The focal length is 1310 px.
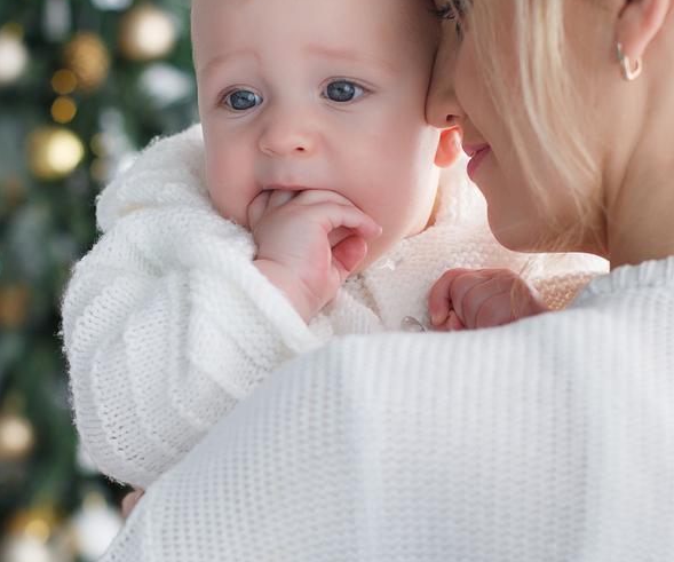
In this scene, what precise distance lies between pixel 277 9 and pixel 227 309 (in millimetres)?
277

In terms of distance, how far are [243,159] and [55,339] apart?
1.38 metres

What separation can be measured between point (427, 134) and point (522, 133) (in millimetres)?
217

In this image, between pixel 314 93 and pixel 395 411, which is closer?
pixel 395 411

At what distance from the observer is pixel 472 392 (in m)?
0.79

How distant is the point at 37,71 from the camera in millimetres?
2394

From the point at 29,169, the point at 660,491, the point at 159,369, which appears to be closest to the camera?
the point at 660,491

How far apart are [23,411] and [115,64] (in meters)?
0.67

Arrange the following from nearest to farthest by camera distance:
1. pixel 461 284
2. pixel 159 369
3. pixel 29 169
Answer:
pixel 159 369 → pixel 461 284 → pixel 29 169

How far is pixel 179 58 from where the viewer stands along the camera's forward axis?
2.43m

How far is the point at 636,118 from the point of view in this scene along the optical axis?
0.95m

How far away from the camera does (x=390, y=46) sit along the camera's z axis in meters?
1.11

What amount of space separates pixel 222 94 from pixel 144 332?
0.85ft

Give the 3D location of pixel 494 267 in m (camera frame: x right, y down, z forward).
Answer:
(0.15, -0.01, 1.24)

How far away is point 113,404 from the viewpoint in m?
0.98

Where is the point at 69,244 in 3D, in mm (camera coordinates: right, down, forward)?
(-486, -66, 2356)

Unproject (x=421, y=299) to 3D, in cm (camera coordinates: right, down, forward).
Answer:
(8, 2, 120)

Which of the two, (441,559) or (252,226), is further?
(252,226)

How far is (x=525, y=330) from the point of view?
81 centimetres

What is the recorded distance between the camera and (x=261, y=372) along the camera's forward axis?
966 millimetres

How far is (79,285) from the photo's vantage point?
1.07 m

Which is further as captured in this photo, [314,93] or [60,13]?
[60,13]

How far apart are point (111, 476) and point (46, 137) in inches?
55.5
